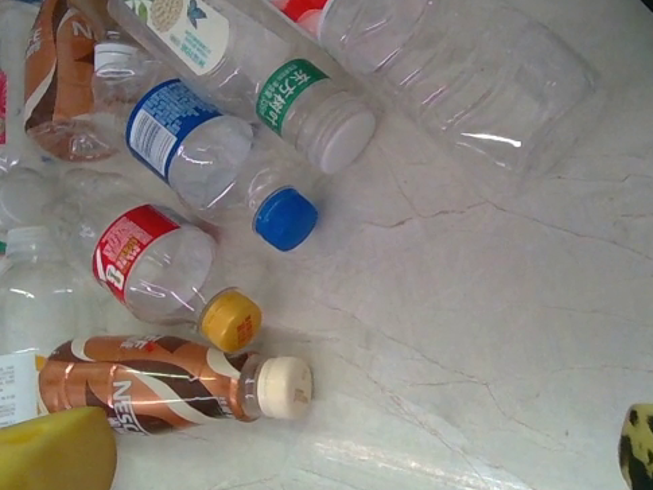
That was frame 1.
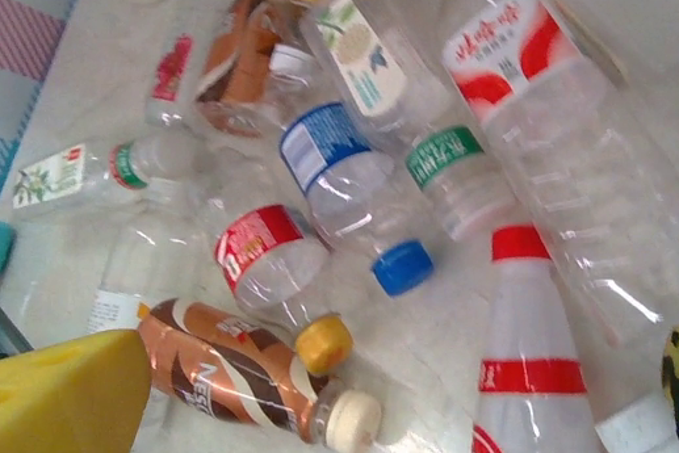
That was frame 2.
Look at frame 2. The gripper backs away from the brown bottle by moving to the right.
